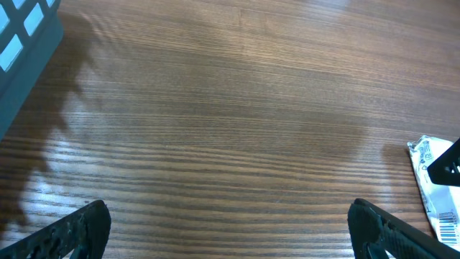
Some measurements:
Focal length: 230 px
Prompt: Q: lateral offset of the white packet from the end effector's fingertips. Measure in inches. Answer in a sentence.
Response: The TCP must translate sideways to align with the white packet, by 8.0 inches right.

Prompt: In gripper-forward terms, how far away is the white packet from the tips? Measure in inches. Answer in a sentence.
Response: The approach-axis offset between the TCP and the white packet is 4.1 inches.

